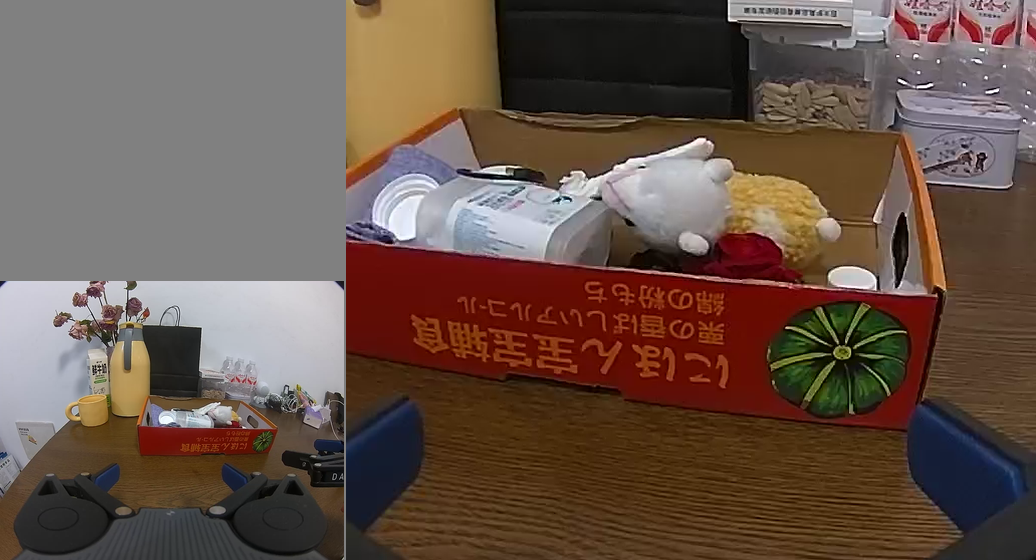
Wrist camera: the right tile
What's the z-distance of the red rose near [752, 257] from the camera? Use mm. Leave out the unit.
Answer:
369
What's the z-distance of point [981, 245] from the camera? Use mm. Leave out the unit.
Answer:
490
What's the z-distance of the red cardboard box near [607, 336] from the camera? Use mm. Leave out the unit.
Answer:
319
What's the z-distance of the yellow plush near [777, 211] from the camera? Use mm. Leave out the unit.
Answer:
409
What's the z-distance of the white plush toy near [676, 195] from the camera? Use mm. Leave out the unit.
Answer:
357
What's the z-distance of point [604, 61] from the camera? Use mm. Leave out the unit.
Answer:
629
